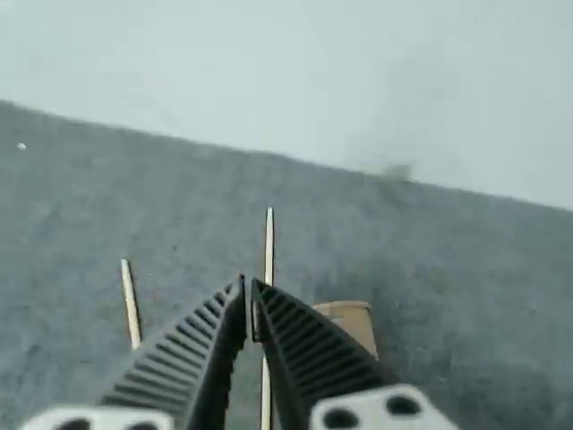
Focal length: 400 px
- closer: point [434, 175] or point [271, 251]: Point [271, 251].
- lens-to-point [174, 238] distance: 344 mm.
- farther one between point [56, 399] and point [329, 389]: Point [56, 399].
